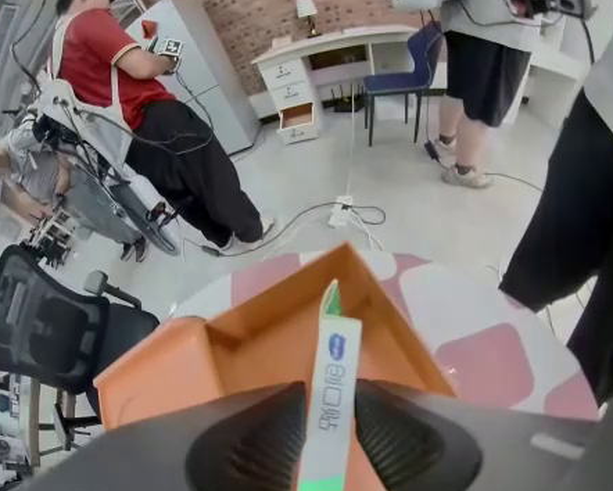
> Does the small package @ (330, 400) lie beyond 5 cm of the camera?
yep
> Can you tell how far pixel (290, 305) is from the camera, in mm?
165 mm
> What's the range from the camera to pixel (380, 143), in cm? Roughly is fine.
152 cm
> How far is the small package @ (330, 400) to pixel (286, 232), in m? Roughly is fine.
1.19 m
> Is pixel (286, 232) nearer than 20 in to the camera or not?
nope
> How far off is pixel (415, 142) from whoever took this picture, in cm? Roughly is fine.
144 cm
